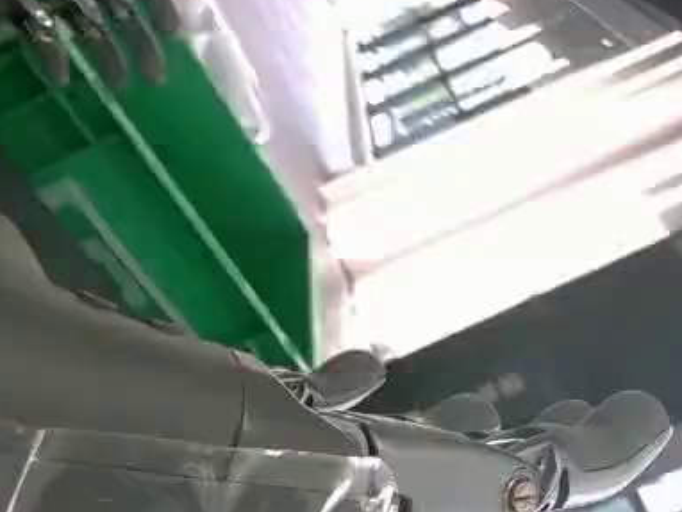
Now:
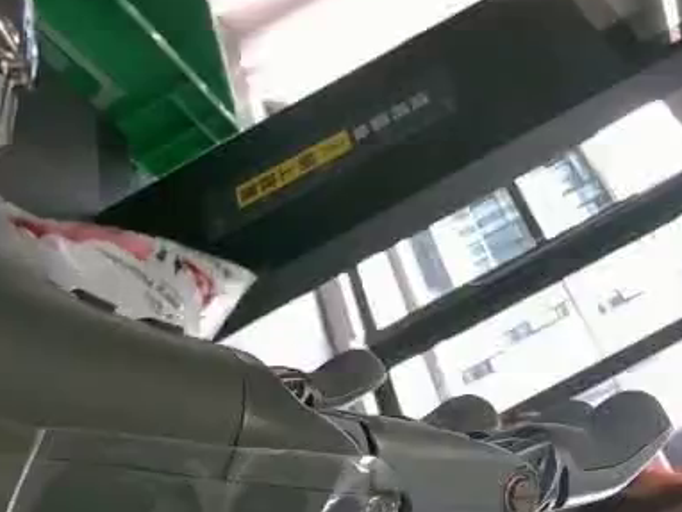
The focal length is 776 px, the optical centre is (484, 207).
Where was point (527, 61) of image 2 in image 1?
[642, 343]
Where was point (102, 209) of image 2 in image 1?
hidden
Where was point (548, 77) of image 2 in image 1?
[668, 366]
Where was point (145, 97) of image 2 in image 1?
[221, 339]
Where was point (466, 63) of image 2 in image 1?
[568, 338]
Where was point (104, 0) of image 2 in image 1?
[194, 237]
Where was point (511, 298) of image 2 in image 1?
out of view
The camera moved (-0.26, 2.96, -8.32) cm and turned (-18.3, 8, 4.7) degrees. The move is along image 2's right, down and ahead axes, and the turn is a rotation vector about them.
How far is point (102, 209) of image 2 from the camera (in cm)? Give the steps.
In image 1: hidden, so can't triangulate
Estimated depth ~ 61.5 cm
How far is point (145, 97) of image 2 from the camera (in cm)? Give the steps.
In image 1: (221, 339)
Lens distortion: small
Corrected for the turn = (221, 339) rotated by (18.3, -8, -4.7) degrees = (97, 116)
Disparity in x = 97 - 145 = -48 px
Pixels from centre = 97 - 484 = -387 px
Depth = (focal length * move right - pixels from centre * move ahead) / disparity = (776 * (-0.26) - (-387) * (-8.32)) / (-48) = (-201.76 - 3219.84) / (-48) = -3421.6 / (-48) = 71.3 cm
